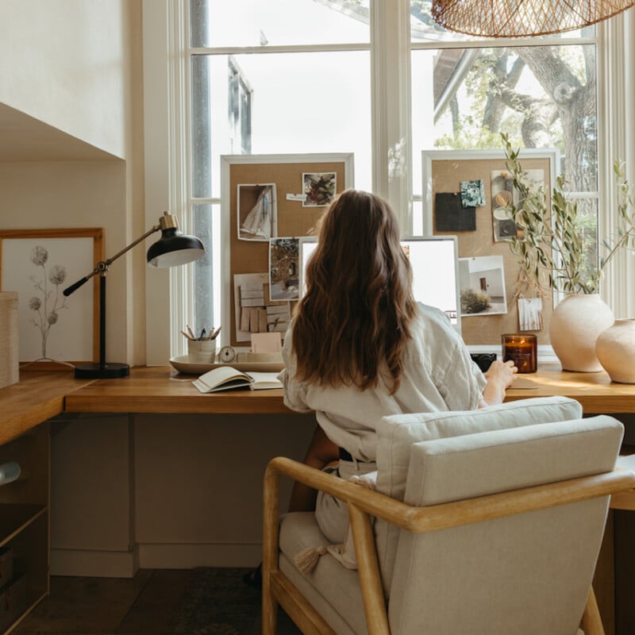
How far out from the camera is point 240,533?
8.76 ft

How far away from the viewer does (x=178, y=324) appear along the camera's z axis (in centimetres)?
271

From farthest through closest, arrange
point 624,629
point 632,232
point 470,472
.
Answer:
point 632,232 > point 624,629 > point 470,472

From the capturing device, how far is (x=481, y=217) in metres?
2.63

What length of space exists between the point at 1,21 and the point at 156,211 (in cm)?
100

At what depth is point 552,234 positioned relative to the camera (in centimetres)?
245

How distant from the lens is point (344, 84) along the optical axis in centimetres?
272

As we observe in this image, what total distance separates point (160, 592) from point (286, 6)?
2.28 metres

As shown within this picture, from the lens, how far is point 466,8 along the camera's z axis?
1943 millimetres

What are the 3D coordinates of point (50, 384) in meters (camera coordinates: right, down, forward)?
(-0.86, 0.22, 2.22)

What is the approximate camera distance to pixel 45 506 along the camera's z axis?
2.28 meters

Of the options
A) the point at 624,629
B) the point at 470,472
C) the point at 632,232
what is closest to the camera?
the point at 470,472

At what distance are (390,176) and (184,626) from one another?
1744 mm

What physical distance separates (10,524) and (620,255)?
7.61ft

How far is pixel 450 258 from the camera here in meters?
2.43

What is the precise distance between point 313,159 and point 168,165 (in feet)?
1.85

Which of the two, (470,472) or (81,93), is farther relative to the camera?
(81,93)

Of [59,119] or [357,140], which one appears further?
[357,140]

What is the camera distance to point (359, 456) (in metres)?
1.67

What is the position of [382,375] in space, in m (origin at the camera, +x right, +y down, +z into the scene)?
(0.15, 0.14, 1.61)

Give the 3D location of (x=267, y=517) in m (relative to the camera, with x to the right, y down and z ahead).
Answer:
(-0.12, 0.49, 1.69)

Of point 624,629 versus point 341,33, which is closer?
point 624,629

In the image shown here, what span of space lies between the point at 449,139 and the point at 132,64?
1262 mm
